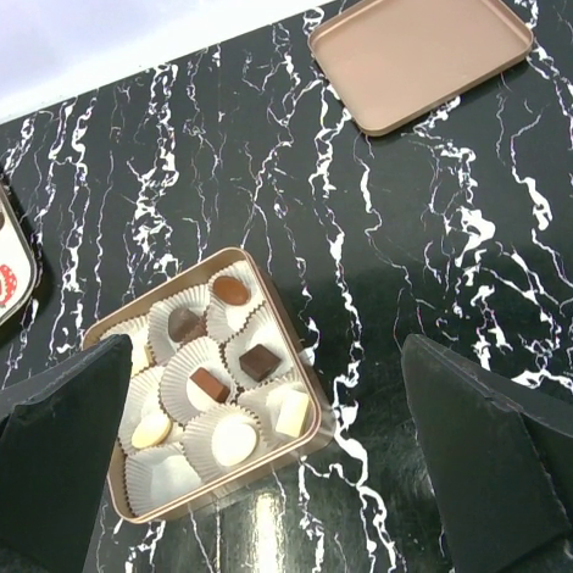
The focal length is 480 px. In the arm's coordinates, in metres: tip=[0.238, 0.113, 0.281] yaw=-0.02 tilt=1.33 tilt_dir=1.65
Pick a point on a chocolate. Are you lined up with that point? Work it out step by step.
Chocolate: pixel (259, 362)
Going straight down, the gripper lands at: (395, 444)
Gap right in the image ≈ -0.108 m
Gap up in the image ≈ 0.072 m
Image right, in the arm's axes = (cos(yaw), sin(yaw)) = (cos(-0.02), sin(-0.02)) = (1.000, -0.020)
Image up, in the arm's axes = (-sin(yaw), cos(yaw)) = (0.020, 1.000)
Move = gap right × image right + gap up × image up = -0.108 × (1.000, -0.020) + 0.072 × (0.020, 1.000) = (-0.107, 0.074) m
New position = tip + move = (0.238, 0.113) + (-0.107, 0.074) = (0.131, 0.187) m
Length of the move = √((-0.107)² + 0.074²) = 0.130 m
Lined up (within 0.02 m)? 0.130 ≥ 0.02, so no
